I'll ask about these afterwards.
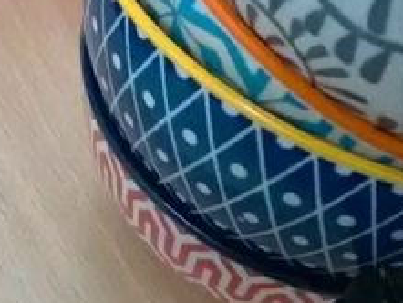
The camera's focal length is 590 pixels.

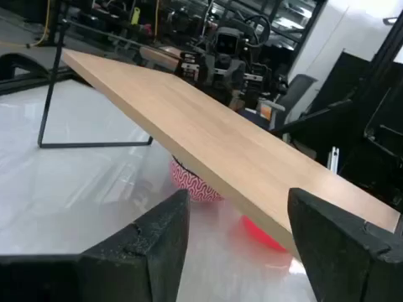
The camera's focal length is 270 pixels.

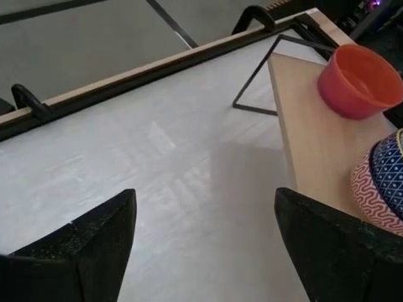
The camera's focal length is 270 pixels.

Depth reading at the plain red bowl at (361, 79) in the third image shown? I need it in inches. 17.9 inches
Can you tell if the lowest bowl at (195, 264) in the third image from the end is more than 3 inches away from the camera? Yes
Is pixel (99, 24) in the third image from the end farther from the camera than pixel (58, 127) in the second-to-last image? No
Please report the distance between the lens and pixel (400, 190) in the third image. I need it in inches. 11.1 inches
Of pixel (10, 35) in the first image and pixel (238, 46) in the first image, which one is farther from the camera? Pixel (10, 35) in the first image
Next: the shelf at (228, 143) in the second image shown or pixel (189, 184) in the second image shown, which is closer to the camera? The shelf at (228, 143) in the second image shown
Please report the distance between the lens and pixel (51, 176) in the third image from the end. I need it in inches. 6.9 inches
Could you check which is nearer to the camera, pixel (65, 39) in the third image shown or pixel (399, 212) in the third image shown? Pixel (399, 212) in the third image shown
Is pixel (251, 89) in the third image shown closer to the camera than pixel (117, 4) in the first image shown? No
